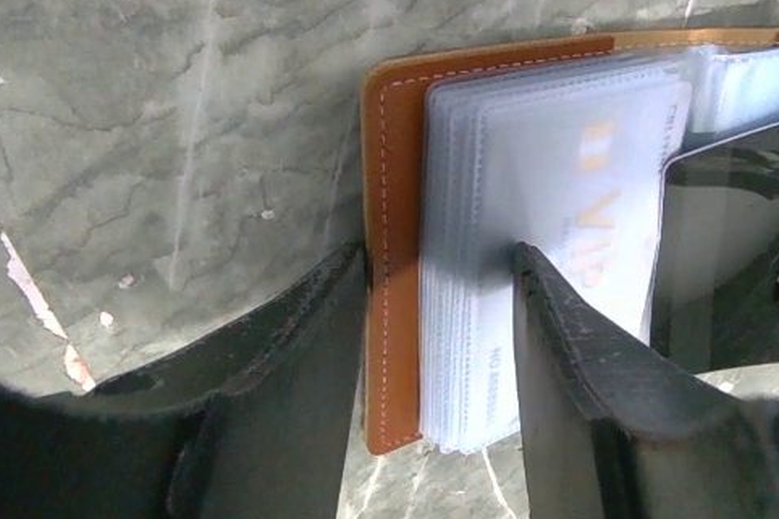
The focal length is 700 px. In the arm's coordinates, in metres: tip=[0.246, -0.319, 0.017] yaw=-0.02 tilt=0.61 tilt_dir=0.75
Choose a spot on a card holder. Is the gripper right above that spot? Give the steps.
Card holder: pixel (400, 81)
Going straight down, the gripper lands at: (438, 255)
Error right in the picture: about -0.006 m
Error up in the picture: about 0.039 m
Picture right, in the arm's axes = (cos(yaw), sin(yaw)) = (cos(-0.02), sin(-0.02)) = (1.000, -0.020)
Picture up, in the arm's axes = (-sin(yaw), cos(yaw)) = (0.020, 1.000)
Move = error right * picture right + error up * picture up = -0.006 * (1.000, -0.020) + 0.039 * (0.020, 1.000) = (-0.005, 0.039) m
Target = tip + move = (0.246, -0.319) + (-0.005, 0.039) = (0.241, -0.280) m
Distance to move = sqrt((-0.005)^2 + 0.039^2) = 0.039 m
Lined up (within 0.02 m)? 0.039 >= 0.02, so no
